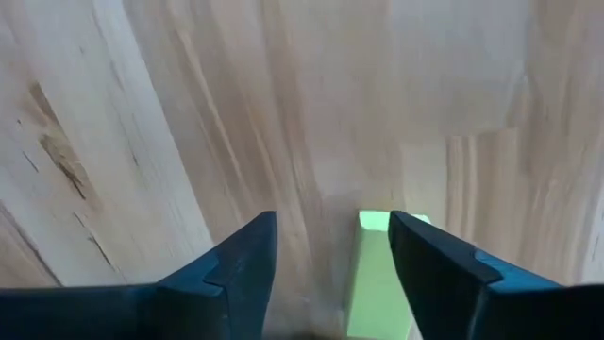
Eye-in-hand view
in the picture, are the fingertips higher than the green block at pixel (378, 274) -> yes
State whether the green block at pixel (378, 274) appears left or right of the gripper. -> right
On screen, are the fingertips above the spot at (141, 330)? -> yes
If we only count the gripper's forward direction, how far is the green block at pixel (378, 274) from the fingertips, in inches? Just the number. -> 0.5
